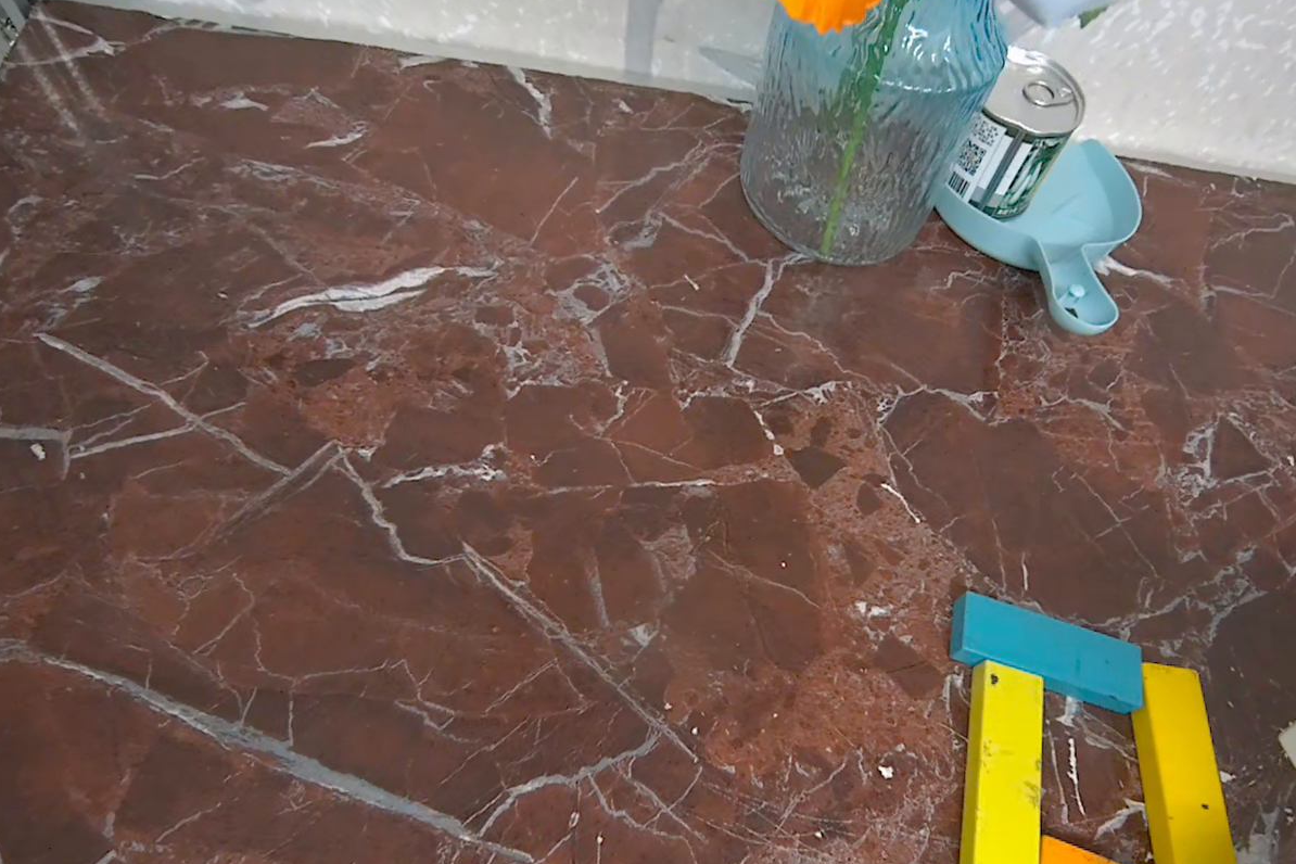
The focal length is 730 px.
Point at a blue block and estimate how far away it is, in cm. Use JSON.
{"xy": [1085, 664], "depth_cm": 34.8}
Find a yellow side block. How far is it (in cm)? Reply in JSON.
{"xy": [1005, 728], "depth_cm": 32.8}
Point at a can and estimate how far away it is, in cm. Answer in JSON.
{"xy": [1027, 122], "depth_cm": 43.2}
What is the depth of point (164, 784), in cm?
28.0
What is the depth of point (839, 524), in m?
0.375
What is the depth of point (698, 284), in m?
0.425
